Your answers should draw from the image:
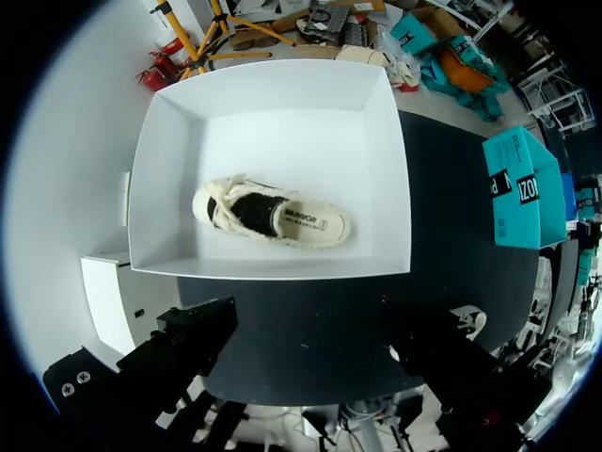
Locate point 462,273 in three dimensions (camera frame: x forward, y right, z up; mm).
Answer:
(349, 360, -98)

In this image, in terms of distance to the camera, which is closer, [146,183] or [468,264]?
[146,183]

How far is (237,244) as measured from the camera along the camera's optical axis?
0.342 meters

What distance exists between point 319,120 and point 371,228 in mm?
228

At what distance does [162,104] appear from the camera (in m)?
0.228

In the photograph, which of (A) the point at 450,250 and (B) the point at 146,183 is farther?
(A) the point at 450,250

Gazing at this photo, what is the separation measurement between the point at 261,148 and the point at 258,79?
5.20 inches

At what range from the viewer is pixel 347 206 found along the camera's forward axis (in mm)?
343

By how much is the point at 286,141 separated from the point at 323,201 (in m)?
0.133

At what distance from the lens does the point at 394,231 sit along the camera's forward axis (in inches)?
9.58

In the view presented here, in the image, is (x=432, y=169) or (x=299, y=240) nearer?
(x=299, y=240)

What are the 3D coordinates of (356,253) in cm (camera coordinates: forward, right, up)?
(34.3, 8.9, -4.0)

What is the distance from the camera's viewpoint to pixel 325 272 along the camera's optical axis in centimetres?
23.2

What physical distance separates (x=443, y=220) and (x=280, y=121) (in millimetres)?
389

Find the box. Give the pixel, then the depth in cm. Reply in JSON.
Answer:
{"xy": [274, 123], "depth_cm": 34.0}

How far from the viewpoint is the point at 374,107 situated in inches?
10.59

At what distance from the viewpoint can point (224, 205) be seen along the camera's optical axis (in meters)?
0.261

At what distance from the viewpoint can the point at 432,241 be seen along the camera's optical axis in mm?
348
